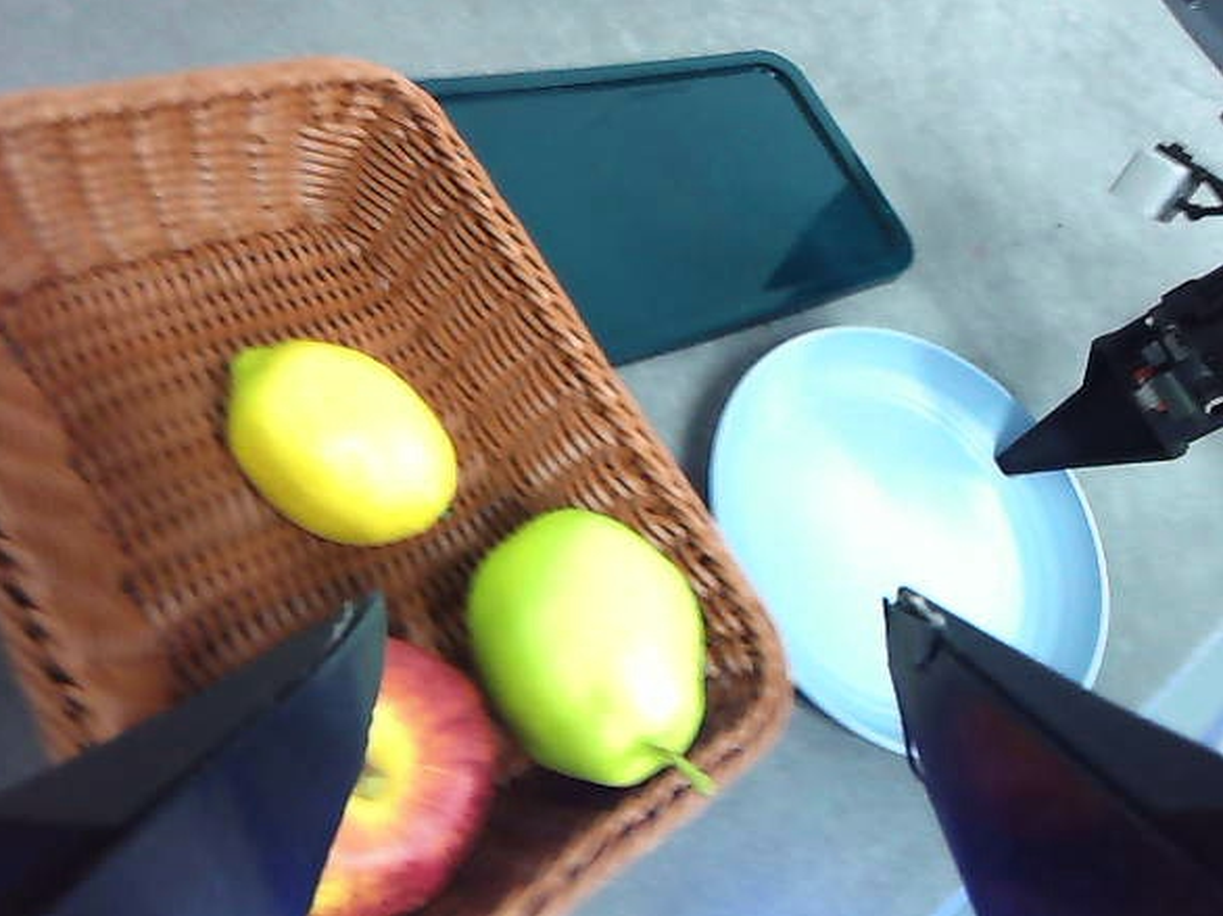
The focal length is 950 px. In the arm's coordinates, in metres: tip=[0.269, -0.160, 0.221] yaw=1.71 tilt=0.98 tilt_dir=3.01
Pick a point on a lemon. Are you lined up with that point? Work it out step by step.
Lemon: at (343, 441)
Spot straight below the gripper: (391, 857)
Offset right in the picture ≈ -0.040 m
Offset up in the picture ≈ 0.107 m
Picture right, in the arm's axes = (cos(yaw), sin(yaw)) = (cos(1.71), sin(1.71)) = (-0.139, 0.990)
Picture up, in the arm's axes = (-sin(yaw), cos(yaw)) = (-0.990, -0.139)
Move = offset right × picture right + offset up × picture up = -0.040 × (-0.139, 0.990) + 0.107 × (-0.990, -0.139) = (-0.100, -0.054) m
Target = tip + move = (0.269, -0.160) + (-0.100, -0.054) = (0.169, -0.214) m
Distance to move = √((-0.100)² + (-0.054)²) = 0.114 m
Lined up (within 0.02 m)? 0.114 ≥ 0.02, so no
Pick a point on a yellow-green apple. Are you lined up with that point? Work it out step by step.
Yellow-green apple: at (587, 645)
Spot straight below the gripper: (391, 857)
Offset right in the picture ≈ 0.036 m
Offset up in the picture ≈ 0.045 m
Picture right, in the arm's axes = (cos(yaw), sin(yaw)) = (cos(1.71), sin(1.71)) = (-0.139, 0.990)
Picture up, in the arm's axes = (-sin(yaw), cos(yaw)) = (-0.990, -0.139)
Move = offset right × picture right + offset up × picture up = 0.036 × (-0.139, 0.990) + 0.045 × (-0.990, -0.139) = (-0.050, 0.029) m
Target = tip + move = (0.269, -0.160) + (-0.050, 0.029) = (0.219, -0.131) m
Distance to move = √((-0.050)² + 0.029²) = 0.058 m
Lined up (within 0.02 m)? 0.058 ≥ 0.02, so no
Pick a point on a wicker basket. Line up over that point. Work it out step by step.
Wicker basket: at (209, 180)
Spot straight below the gripper: (391, 857)
Offset right in the picture ≈ -0.102 m
Offset up in the picture ≈ 0.220 m
Picture right, in the arm's axes = (cos(yaw), sin(yaw)) = (cos(1.71), sin(1.71)) = (-0.139, 0.990)
Picture up, in the arm's axes = (-sin(yaw), cos(yaw)) = (-0.990, -0.139)
Move = offset right × picture right + offset up × picture up = -0.102 × (-0.139, 0.990) + 0.220 × (-0.990, -0.139) = (-0.204, -0.132) m
Target = tip + move = (0.269, -0.160) + (-0.204, -0.132) = (0.065, -0.292) m
Distance to move = √((-0.204)² + (-0.132)²) = 0.243 m
Lined up before the move (within 0.02 m)? 0.243 ≥ 0.02, so no
